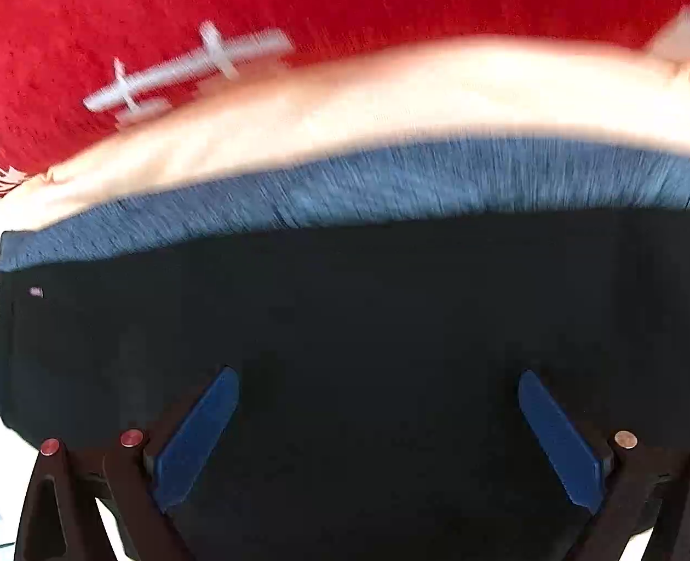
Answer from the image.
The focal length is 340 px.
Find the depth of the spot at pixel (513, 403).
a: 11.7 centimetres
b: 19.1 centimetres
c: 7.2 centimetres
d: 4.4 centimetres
a
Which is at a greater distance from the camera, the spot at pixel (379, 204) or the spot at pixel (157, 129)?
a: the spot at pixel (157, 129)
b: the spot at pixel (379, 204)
a
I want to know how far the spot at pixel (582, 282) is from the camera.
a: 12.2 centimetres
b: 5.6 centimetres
a
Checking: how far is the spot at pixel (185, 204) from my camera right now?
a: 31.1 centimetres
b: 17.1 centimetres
b
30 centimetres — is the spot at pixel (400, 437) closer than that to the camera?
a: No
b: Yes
b
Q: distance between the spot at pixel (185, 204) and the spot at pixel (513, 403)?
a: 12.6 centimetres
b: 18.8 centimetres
b
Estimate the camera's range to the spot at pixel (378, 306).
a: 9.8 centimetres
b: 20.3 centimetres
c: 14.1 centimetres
c
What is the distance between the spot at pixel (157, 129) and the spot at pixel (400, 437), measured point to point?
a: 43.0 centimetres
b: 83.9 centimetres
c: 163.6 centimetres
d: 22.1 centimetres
d
